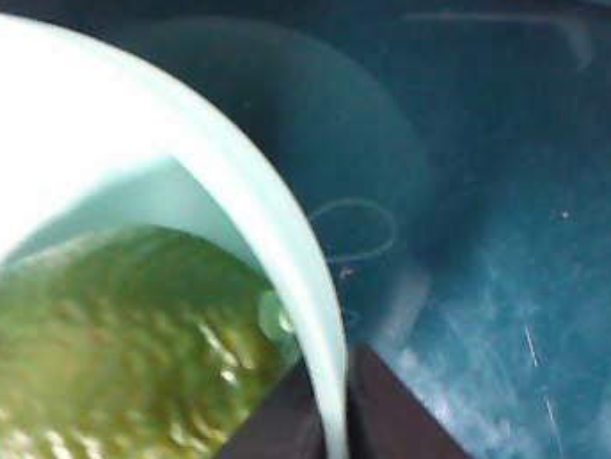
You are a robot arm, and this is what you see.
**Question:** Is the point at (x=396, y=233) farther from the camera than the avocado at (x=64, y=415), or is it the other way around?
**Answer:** The point at (x=396, y=233)

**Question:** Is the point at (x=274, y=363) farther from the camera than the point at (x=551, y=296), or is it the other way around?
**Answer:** The point at (x=551, y=296)

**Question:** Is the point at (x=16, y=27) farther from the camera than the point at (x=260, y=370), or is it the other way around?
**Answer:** The point at (x=260, y=370)

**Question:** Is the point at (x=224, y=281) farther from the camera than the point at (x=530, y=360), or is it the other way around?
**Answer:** The point at (x=530, y=360)

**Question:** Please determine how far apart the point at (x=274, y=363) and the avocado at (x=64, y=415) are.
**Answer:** 3.2cm

